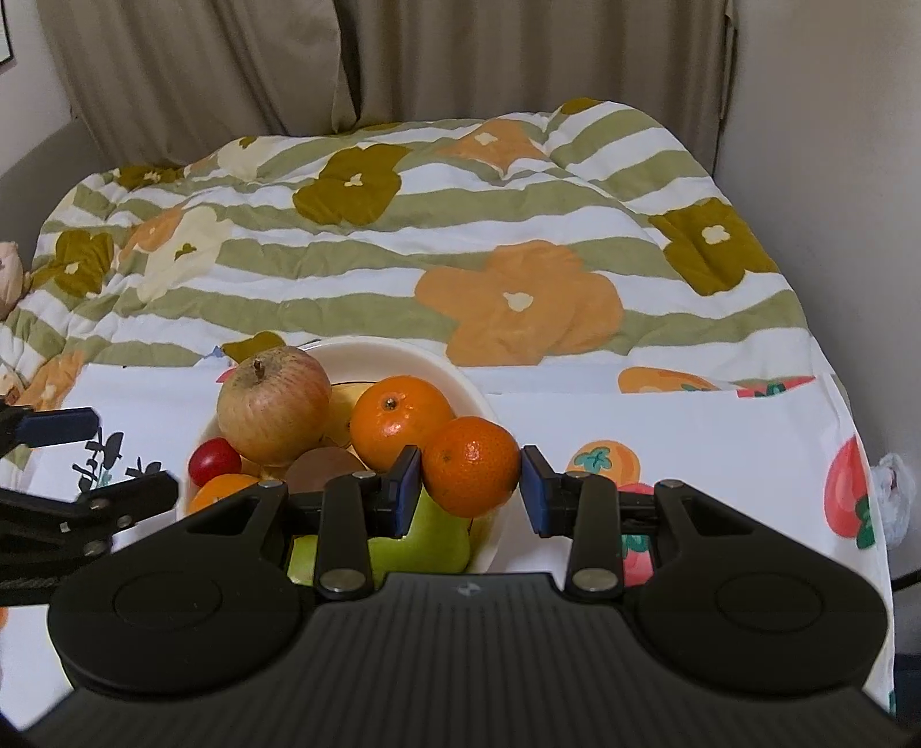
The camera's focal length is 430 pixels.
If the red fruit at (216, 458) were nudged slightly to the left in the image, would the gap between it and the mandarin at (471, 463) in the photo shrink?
no
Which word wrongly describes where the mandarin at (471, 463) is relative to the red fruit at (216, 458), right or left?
left
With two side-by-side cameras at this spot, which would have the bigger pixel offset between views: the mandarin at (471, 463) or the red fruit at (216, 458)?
the mandarin
